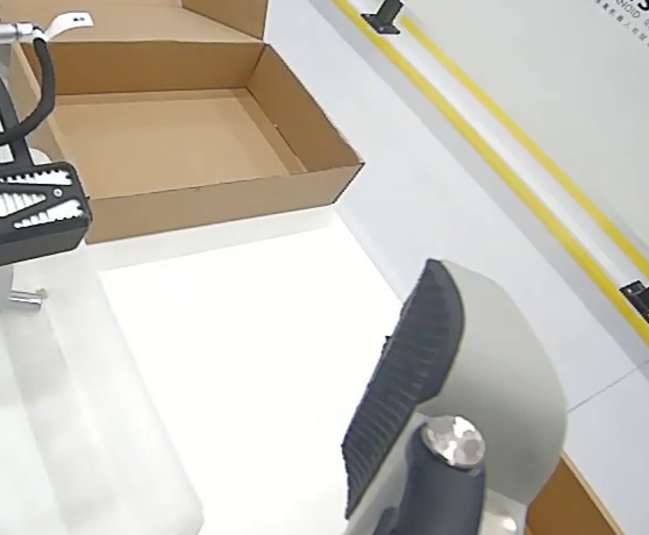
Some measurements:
Is pixel column 419, row 98 out past 10 feet from the camera? Reply YES or NO.
Answer:
NO
When you look at this photo, can you tell me which of the two, pixel column 573, row 83 or pixel column 172, row 340, is positioned farther away from the camera that took it?
Answer:
pixel column 573, row 83
how far pixel column 290, row 26 from pixel column 370, row 128
In feet, please. Roughly is fine. Digits only.
Answer:
2
Given 9.6 feet, is pixel column 370, row 128 nearer the camera than that? Reply YES or NO.
Answer:
YES
How far off is pixel column 290, row 26 from whoever took this picture (feet)? Roughly is fine. Digits only.
Answer:
7
Depth check: is pixel column 30, row 378 in front of pixel column 243, row 383 from the camera's point of view? Reply YES or NO.
Answer:
YES
